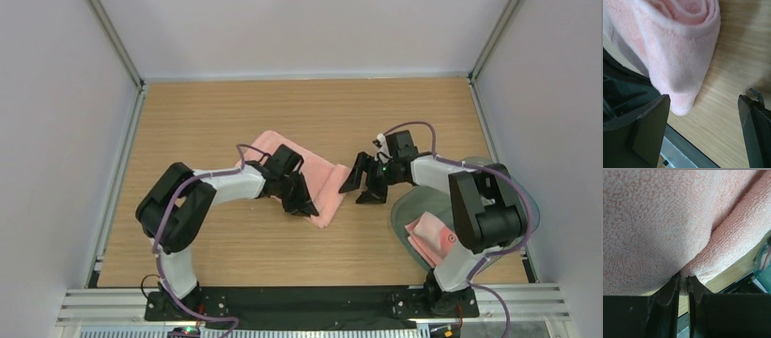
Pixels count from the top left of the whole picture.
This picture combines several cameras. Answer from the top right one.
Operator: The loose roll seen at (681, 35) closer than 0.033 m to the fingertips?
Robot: No
